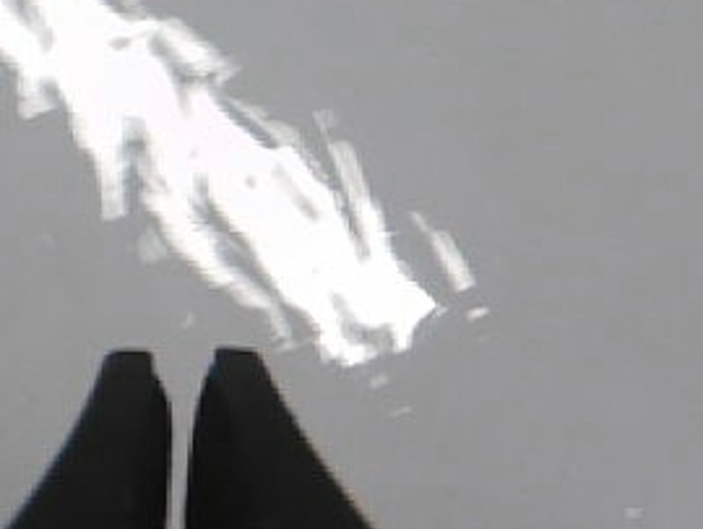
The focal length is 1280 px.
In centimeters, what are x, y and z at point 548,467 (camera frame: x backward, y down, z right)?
(-28.4, 4.1, 4.0)

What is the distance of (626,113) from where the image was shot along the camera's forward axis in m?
0.296

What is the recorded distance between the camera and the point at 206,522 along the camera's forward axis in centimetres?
10.0

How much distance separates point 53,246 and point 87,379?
24mm

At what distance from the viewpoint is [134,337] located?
0.232m

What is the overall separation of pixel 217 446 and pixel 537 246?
0.189 m

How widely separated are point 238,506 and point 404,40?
179 millimetres

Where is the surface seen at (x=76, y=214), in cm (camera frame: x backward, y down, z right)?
(-22.5, -0.8, -4.8)

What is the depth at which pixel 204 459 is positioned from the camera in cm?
9.9

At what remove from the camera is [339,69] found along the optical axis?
0.248m

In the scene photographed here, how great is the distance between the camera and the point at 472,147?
0.269 metres

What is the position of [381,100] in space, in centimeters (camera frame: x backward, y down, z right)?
(-25.4, -3.2, 0.6)

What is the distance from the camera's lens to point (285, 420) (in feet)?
0.324

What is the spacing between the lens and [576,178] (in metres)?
0.287

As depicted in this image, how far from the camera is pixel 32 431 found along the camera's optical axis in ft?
0.734
